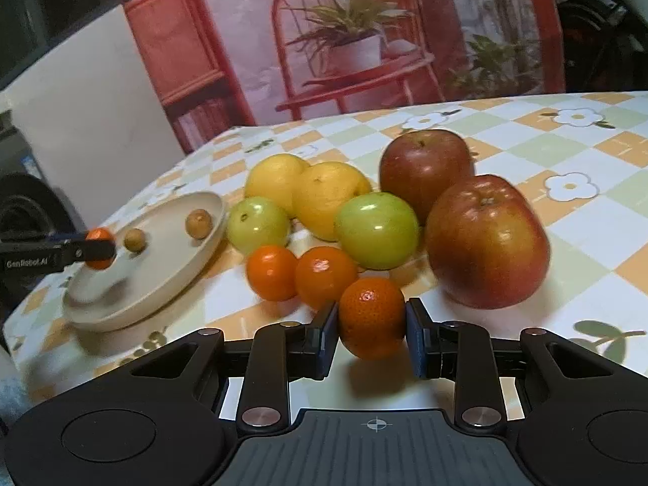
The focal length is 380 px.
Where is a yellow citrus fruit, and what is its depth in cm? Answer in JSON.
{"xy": [324, 187], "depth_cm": 24.0}
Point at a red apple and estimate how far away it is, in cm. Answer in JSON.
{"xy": [488, 245], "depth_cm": 15.1}
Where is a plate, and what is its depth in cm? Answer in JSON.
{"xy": [101, 299], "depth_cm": 28.3}
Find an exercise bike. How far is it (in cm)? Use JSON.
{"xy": [613, 51], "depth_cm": 94.2}
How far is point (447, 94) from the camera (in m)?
1.053
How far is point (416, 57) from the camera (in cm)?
97.5
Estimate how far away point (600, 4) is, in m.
0.894
